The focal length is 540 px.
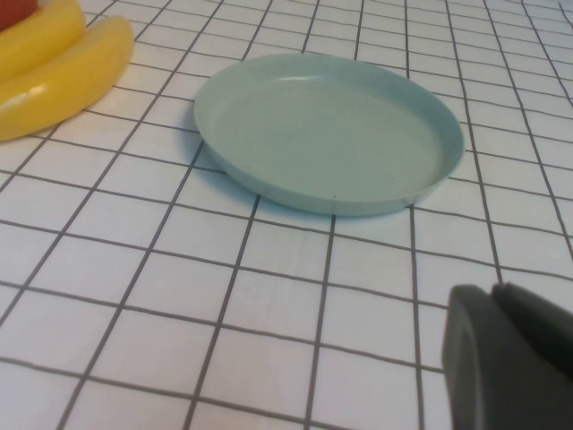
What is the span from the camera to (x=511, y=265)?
1.074 ft

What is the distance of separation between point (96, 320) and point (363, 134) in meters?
0.237

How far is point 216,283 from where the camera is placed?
0.295 meters

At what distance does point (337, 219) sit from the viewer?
0.344 metres

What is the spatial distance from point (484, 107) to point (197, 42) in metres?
0.263

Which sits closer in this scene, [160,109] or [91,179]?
[91,179]

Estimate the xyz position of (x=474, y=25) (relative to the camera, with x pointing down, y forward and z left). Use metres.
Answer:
(-0.222, 0.605, -0.209)

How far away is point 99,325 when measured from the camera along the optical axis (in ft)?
0.876

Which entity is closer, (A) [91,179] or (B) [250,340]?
(B) [250,340]

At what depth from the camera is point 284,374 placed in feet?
0.834

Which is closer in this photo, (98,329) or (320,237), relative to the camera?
(98,329)

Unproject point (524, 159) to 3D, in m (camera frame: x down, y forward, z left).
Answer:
(-0.051, 0.415, -0.181)

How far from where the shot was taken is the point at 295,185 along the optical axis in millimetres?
359

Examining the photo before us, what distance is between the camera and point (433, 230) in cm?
34.4

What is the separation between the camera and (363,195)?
35.8 cm

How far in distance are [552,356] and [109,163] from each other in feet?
1.075

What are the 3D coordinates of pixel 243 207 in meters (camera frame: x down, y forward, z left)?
(-0.012, 0.345, 0.026)

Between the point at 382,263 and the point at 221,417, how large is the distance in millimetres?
133

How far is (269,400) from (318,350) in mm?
37

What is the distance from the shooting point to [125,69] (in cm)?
42.3

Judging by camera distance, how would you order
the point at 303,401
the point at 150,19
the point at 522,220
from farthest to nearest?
the point at 150,19, the point at 522,220, the point at 303,401

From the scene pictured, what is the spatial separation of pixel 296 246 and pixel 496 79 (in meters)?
0.305

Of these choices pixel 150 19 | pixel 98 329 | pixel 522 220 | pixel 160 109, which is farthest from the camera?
pixel 150 19
